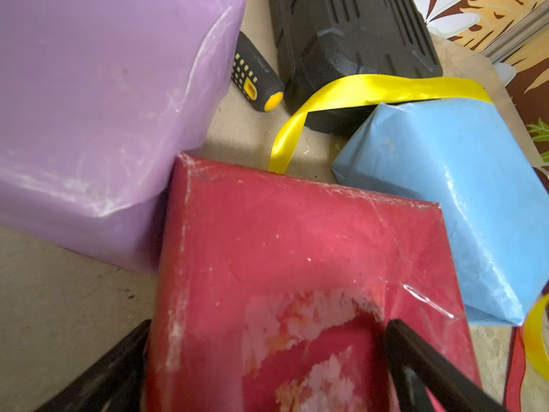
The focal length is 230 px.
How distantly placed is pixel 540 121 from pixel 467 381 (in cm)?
67.4

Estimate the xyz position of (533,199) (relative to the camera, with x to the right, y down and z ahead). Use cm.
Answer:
(19.1, -0.4, 16.9)

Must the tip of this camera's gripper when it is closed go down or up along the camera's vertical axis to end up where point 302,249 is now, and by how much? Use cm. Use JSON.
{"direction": "up", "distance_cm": 3.5}

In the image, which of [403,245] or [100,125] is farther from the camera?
[403,245]

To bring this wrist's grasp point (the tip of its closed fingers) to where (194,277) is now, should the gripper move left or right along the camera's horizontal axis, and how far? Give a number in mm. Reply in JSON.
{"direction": "left", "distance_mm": 23}

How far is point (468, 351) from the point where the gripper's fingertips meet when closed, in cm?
8.5

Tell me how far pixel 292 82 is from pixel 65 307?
0.193 meters

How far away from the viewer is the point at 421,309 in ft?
0.318

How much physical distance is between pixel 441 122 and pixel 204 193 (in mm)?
156

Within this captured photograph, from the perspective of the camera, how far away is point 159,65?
0.262 feet

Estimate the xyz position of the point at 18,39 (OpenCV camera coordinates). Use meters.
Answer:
(-0.073, -0.044, 0.065)

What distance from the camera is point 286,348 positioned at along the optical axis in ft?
0.235

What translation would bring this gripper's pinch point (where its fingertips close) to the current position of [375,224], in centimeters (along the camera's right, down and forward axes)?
(4.3, -4.2, 0.4)

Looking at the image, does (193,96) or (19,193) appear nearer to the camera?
(19,193)

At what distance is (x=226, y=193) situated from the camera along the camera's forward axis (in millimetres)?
77

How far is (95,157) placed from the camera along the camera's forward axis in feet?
0.207

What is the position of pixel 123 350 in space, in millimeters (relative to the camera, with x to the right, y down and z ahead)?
(-50, 44, 76)

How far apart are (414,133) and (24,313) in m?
0.217

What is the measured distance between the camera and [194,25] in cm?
9.1

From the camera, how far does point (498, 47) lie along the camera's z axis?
0.503 meters

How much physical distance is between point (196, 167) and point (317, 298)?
59mm

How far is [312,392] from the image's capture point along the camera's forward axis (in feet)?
0.234

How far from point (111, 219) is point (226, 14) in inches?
3.67

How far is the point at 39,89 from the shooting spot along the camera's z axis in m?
0.063

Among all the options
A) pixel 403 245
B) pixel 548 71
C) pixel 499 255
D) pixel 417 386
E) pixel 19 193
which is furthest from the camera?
pixel 548 71

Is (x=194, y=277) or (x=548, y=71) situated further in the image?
(x=548, y=71)

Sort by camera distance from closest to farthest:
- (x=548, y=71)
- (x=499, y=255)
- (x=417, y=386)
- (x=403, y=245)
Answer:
1. (x=417, y=386)
2. (x=403, y=245)
3. (x=499, y=255)
4. (x=548, y=71)
